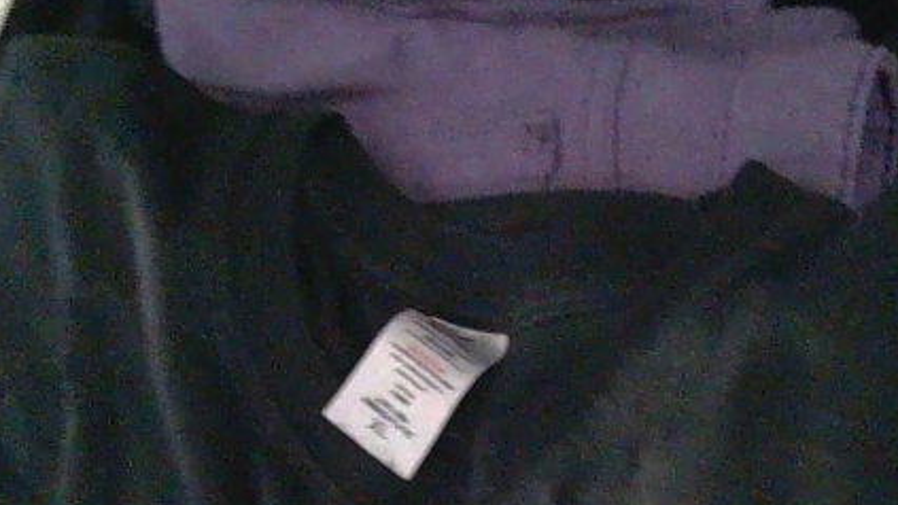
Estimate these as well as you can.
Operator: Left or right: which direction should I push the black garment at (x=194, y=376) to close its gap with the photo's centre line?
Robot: Right
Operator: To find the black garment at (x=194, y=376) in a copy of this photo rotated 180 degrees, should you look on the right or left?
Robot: Right
